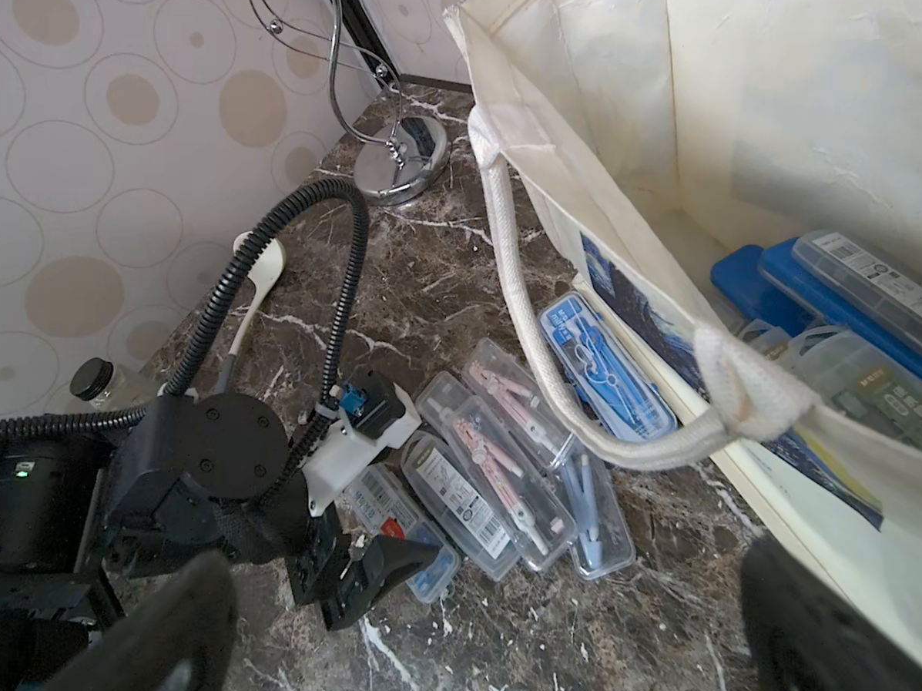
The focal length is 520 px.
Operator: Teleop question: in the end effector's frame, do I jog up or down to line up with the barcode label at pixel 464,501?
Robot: You'd move down.
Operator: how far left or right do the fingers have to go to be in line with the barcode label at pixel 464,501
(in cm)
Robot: It's 1.9 cm to the left.
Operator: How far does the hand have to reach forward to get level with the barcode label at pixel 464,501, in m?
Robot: Around 0.242 m forward.
